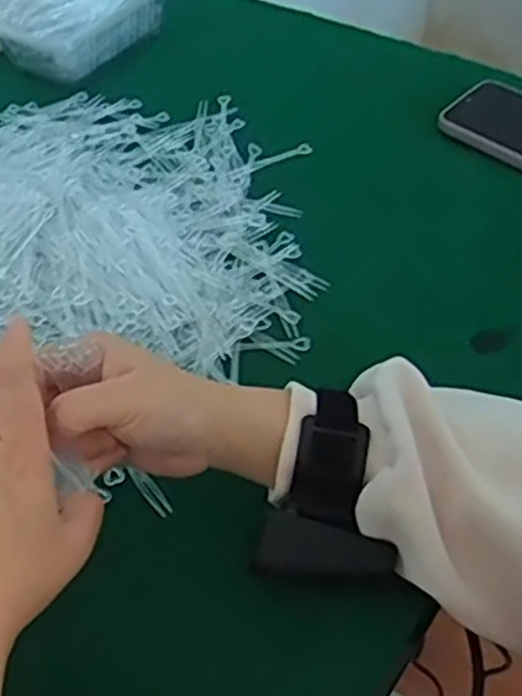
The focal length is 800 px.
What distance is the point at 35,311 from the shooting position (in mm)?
533

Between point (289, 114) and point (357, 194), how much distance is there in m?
0.091

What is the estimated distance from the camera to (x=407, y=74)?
2.256 feet

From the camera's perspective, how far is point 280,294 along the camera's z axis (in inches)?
22.00

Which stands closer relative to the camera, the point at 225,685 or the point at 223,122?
the point at 225,685

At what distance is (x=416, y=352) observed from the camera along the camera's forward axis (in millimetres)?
749

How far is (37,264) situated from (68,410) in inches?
8.69

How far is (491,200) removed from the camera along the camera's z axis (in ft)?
2.075

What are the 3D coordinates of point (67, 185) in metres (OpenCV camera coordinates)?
(-0.149, -0.124, 0.612)

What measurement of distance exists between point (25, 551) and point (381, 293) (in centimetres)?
46.1

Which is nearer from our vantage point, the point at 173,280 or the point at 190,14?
the point at 173,280

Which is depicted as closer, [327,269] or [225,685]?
[225,685]

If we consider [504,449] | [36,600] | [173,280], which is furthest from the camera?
[173,280]

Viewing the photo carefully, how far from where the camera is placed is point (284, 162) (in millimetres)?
667

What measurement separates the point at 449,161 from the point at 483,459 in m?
0.330

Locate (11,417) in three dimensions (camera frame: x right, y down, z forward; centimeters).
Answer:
(-11.1, 3.1, 35.0)

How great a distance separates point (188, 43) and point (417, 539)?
21.58 inches

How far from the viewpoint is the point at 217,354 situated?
521 mm

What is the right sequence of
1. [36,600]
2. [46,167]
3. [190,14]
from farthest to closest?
[190,14] > [46,167] > [36,600]

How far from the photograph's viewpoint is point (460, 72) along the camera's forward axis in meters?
0.713

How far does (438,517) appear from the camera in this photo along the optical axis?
0.391 metres

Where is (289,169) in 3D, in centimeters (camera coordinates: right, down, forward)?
(2.4, -15.1, 68.7)

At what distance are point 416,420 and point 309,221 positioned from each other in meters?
0.348
